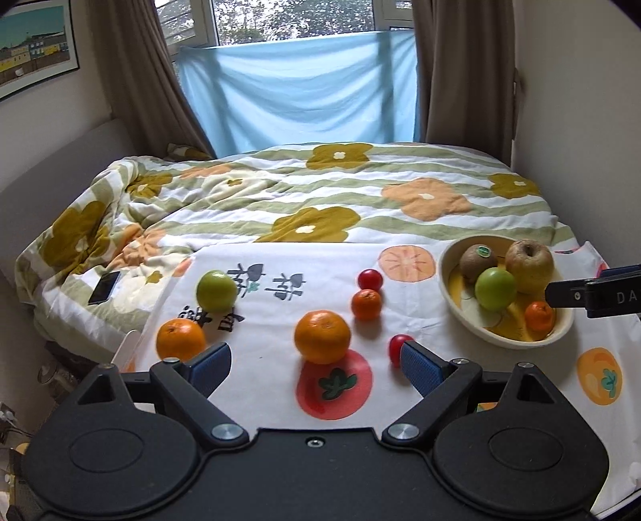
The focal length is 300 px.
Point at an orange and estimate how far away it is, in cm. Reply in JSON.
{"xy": [321, 335], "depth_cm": 28.5}
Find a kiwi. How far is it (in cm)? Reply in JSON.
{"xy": [479, 257], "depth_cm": 34.0}
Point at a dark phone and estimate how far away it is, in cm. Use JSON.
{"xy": [107, 281], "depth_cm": 76.6}
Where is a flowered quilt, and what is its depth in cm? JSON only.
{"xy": [145, 214], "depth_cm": 99.0}
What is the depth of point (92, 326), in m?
0.632
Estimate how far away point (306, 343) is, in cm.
28.6
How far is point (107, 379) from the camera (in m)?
0.078
